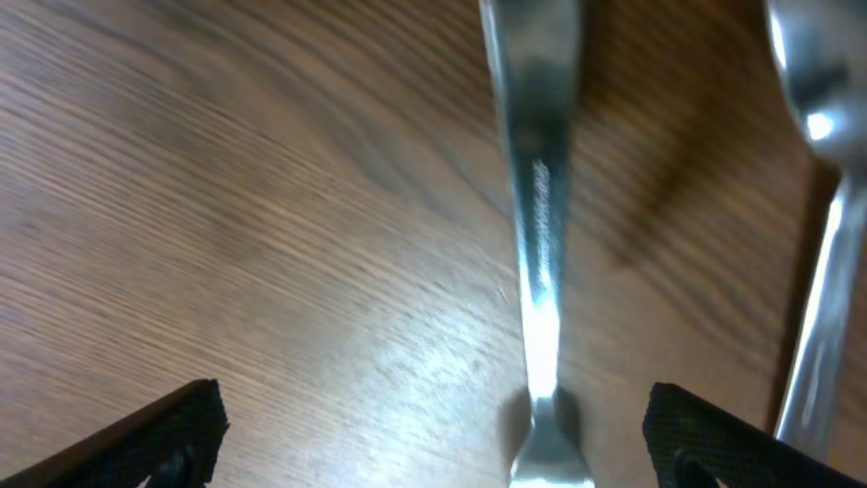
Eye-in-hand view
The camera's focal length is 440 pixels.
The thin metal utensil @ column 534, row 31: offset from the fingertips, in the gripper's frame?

Move 2 cm to the right, 7 cm up and 3 cm forward.

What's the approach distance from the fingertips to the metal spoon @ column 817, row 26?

3 cm or so.

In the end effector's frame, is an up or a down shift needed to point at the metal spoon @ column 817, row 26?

For pointing at the metal spoon @ column 817, row 26, the required vertical shift in gripper coordinates is up.

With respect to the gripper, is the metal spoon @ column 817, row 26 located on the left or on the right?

That's right.

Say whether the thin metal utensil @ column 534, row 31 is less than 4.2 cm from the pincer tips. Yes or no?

No

